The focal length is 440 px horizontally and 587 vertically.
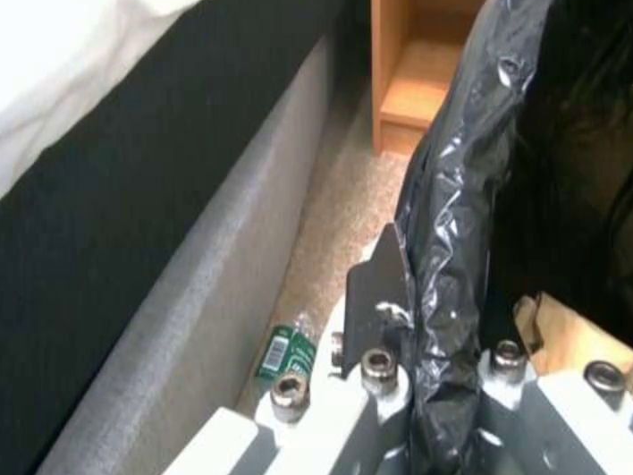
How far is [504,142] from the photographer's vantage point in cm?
10.2

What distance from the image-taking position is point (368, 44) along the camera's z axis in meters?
0.705

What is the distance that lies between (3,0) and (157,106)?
11.6 centimetres

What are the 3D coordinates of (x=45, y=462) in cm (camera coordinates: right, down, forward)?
(-15.0, 9.4, 24.7)

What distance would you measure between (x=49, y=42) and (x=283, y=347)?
0.303 metres

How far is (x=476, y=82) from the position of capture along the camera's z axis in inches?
4.03

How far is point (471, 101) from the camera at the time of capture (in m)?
0.101

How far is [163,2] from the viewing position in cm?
25.4

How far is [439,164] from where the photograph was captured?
0.338 feet

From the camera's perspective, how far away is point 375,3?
569 mm

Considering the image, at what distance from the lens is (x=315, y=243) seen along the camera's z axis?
1.827ft

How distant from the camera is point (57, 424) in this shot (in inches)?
9.95

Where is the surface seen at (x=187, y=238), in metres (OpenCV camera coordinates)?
(-0.098, 0.001, 0.339)

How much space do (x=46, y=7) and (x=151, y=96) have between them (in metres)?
0.093

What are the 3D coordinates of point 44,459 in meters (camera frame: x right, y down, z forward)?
(-0.151, 0.093, 0.248)
